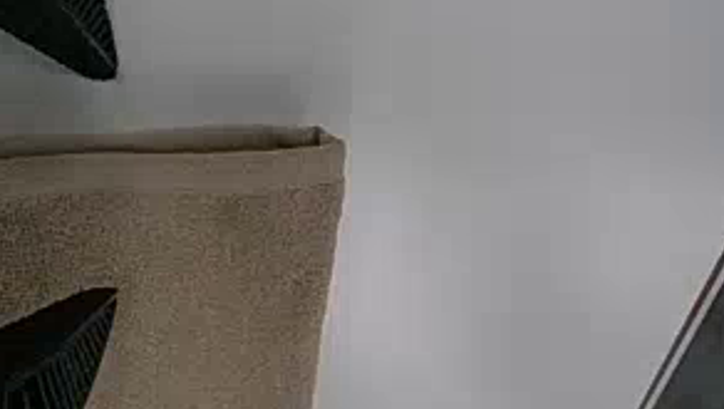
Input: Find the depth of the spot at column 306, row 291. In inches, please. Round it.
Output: 9 inches.
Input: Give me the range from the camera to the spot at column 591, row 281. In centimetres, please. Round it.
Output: 40 centimetres.
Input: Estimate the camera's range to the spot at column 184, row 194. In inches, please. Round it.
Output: 8 inches.
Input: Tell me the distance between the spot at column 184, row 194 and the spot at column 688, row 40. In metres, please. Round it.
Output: 0.31 metres.
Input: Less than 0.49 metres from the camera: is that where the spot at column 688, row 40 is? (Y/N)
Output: Y.
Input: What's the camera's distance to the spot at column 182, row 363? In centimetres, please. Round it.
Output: 24 centimetres.
